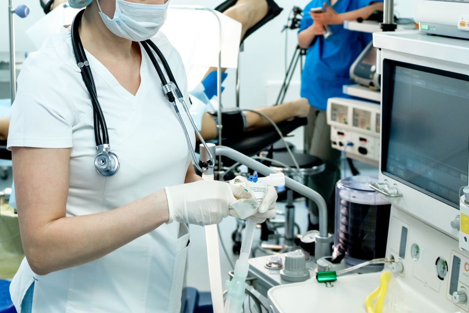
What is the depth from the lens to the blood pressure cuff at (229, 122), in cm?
235.2
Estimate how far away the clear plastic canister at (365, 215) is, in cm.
138.0
